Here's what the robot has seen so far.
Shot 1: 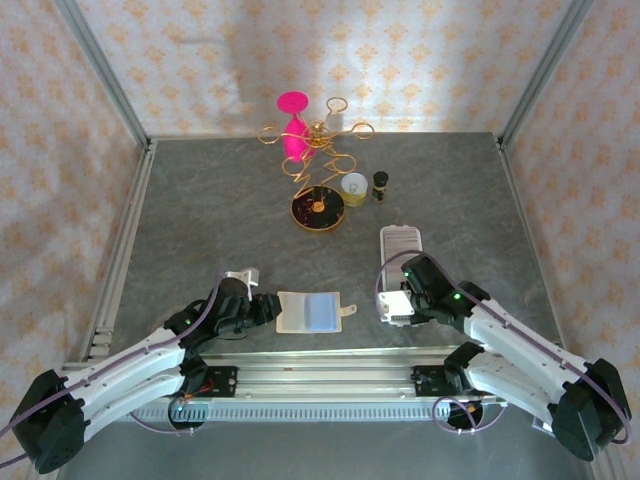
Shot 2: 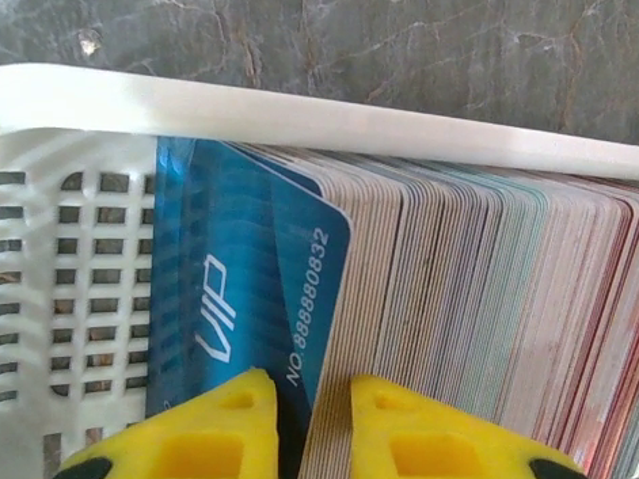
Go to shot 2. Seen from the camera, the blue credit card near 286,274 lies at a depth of 3 inches.
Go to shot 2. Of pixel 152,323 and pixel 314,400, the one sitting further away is pixel 152,323.
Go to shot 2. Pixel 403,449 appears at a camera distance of 3 inches.
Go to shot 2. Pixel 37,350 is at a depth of 5 inches.
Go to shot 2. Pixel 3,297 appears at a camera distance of 4 inches.
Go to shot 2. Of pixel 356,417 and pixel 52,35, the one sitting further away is pixel 52,35.
